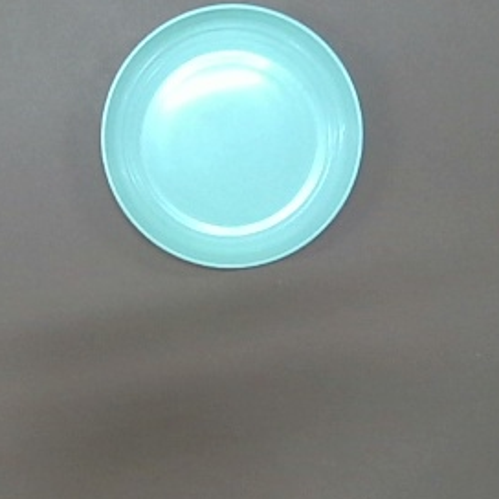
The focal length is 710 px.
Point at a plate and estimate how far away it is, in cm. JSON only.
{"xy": [233, 116], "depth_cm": 55.3}
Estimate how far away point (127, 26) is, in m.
0.548
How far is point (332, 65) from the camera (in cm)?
52.8
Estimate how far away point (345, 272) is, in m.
0.577
